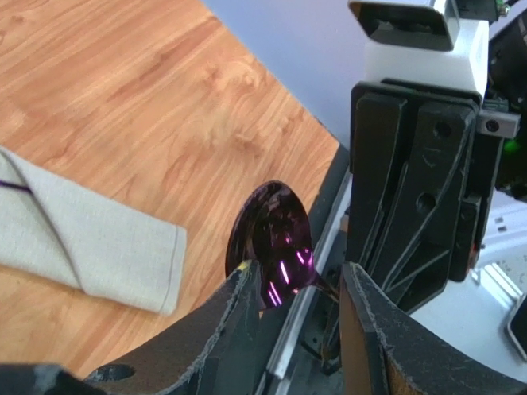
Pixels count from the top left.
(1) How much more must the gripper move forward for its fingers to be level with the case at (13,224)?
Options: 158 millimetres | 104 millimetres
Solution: 158 millimetres
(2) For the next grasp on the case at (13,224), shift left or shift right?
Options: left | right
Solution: left
